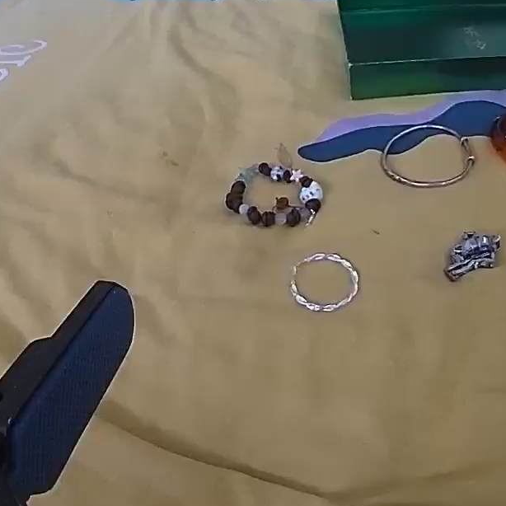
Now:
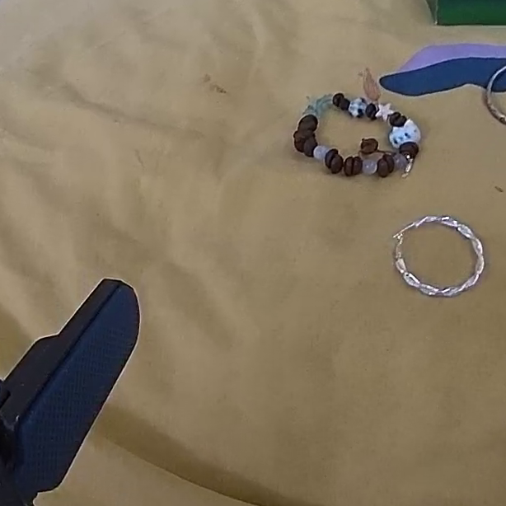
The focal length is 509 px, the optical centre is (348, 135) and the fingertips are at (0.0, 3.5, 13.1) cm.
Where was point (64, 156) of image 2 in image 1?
[54, 216]
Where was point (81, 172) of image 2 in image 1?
[67, 228]
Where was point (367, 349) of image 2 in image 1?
[264, 347]
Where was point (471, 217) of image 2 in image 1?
[352, 254]
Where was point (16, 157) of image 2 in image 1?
[17, 217]
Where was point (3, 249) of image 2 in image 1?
[12, 283]
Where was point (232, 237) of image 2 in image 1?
[175, 272]
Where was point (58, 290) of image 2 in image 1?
[53, 311]
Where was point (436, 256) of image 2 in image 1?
[321, 283]
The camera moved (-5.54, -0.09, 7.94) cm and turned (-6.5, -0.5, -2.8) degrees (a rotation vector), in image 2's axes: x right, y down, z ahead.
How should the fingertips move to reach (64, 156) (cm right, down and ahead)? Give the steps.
Same point in image 1: (54, 216)
Lens distortion: too large to triangulate
Estimated depth ≈ 25.3 cm
Right of the camera ≈ -15.9 cm
Down from the camera ≈ 1.2 cm
Offset = (right, down, depth) − fingertips = (-15.9, 1.2, 25.3) − (0.0, 3.5, 13.1) = (-15.9, -2.3, 12.2) cm
Would closing now pinch that exact spot? no
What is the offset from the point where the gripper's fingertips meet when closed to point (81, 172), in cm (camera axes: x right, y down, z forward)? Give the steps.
Same point in image 1: (67, 228)
Lens distortion: too large to triangulate
Estimated depth ≈ 24.7 cm
Right of the camera ≈ -14.4 cm
Down from the camera ≈ 2.0 cm
Offset = (right, down, depth) − fingertips = (-14.4, 2.0, 24.7) − (0.0, 3.5, 13.1) = (-14.4, -1.5, 11.6) cm
Would closing now pinch that exact spot? no
